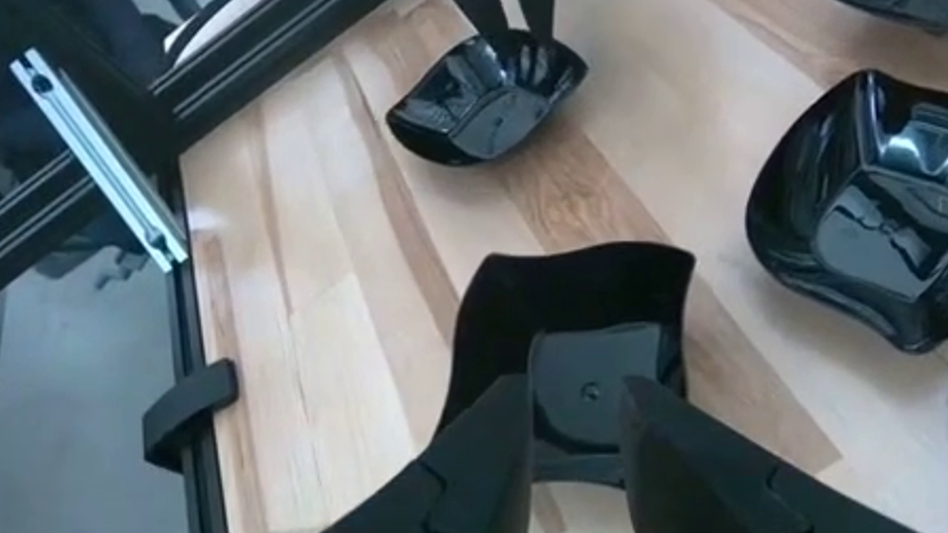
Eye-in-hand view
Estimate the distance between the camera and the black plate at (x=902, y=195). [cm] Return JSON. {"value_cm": 21.4}
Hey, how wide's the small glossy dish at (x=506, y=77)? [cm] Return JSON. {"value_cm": 7.6}
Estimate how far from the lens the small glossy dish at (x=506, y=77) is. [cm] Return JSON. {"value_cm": 32.4}
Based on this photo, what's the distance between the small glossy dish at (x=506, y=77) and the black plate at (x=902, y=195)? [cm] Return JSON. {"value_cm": 18.1}
